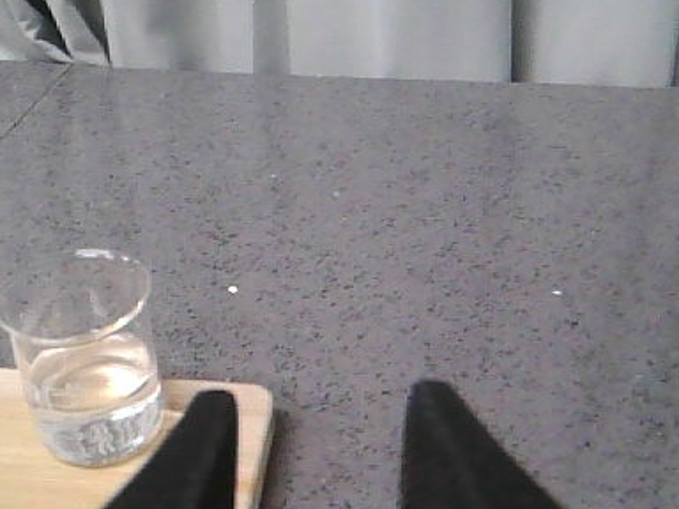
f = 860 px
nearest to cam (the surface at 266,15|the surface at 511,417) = the surface at 511,417
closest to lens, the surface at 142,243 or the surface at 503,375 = the surface at 503,375
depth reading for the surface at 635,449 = 33 centimetres
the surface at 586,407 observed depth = 35 centimetres
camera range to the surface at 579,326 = 39 centimetres
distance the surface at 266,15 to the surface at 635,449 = 42 centimetres
